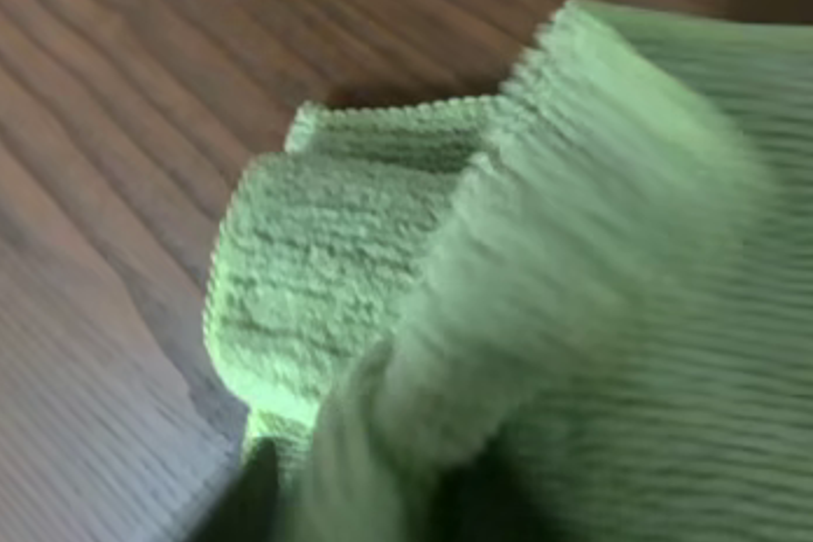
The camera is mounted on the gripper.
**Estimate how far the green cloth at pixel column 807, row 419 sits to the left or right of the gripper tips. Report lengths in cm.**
Right: 6.5 centimetres

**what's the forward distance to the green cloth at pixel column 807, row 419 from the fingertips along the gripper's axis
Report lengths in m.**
Approx. 0.016 metres

